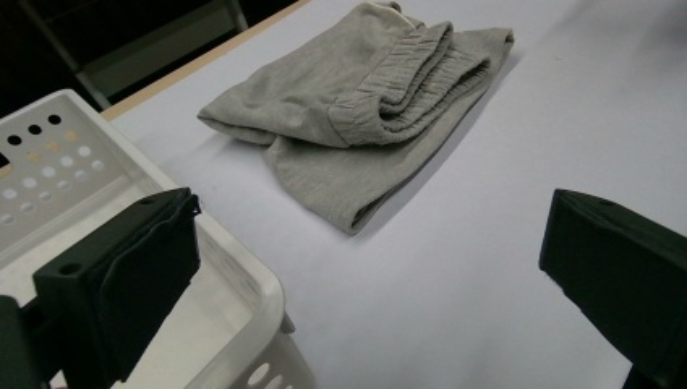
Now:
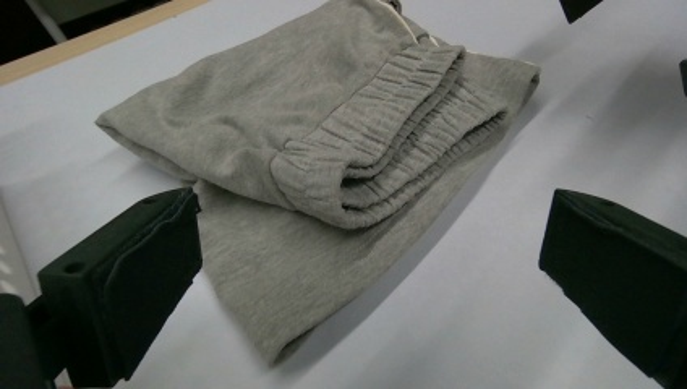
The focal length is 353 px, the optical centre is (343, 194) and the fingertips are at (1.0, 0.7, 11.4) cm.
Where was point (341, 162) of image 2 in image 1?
[376, 96]
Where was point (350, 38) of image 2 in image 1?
[367, 33]
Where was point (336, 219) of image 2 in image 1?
[378, 133]
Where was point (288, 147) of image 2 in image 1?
[337, 102]
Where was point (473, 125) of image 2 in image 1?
[466, 70]
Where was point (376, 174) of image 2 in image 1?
[401, 111]
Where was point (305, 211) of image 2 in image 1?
[355, 142]
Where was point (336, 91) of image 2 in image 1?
[362, 69]
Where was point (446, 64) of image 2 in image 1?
[439, 34]
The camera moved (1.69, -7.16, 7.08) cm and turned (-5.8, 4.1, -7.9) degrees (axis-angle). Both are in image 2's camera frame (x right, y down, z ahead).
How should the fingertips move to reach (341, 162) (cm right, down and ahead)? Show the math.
Match in image 1: (376, 96)
Lens distortion: small
With the camera's turn undone = (376, 96) rotated by (5.8, -4.1, 7.9) degrees = (367, 61)
Disparity in y = 61 - 162 = -101 px
Pixels from centre = 61 - 194 = -133 px
Depth = (focal length * move down - pixels from centre * move ahead) / disparity = (353 * (-7.16) - (-133) * 7.08) / (-101) = (-2527.48 - (-941.64)) / (-101) = -1585.84 / (-101) = 15.7 cm
Right of the camera = (x - centre x) * depth / focal length = (341 - 343) * 15.7 / 353 = -0.1 cm
Down from the camera = (y - centre y) * depth / focal length = (162 - 194) * 15.7 / 353 = -1.4 cm
From the fingertips = (right, down, depth) - fingertips = (-0.1, -1.4, 15.7) - (1.0, 0.7, 11.4) = (-1.1, -2.1, 4.3) cm
Between the fingers? no
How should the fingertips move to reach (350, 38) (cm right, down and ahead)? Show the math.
Match in image 1: (367, 33)
Lens distortion: small
With the camera's turn undone = (367, 33) rotated by (5.8, -4.1, 7.9) degrees = (368, -8)
Disparity in y = -8 - 38 = -46 px
Pixels from centre = -8 - 194 = -202 px
Depth = (focal length * move down - pixels from centre * move ahead) / disparity = (353 * (-7.16) - (-202) * 7.08) / (-46) = (-2527.48 - (-1430.16)) / (-46) = -1097.32 / (-46) = 23.9 cm
Right of the camera = (x - centre x) * depth / focal length = (350 - 343) * 23.9 / 353 = 0.5 cm
Down from the camera = (y - centre y) * depth / focal length = (38 - 194) * 23.9 / 353 = -10.6 cm
From the fingertips = (right, down, depth) - fingertips = (0.5, -10.6, 23.9) - (1.0, 0.7, 11.4) = (-0.5, -11.3, 12.5) cm
Between the fingers? no
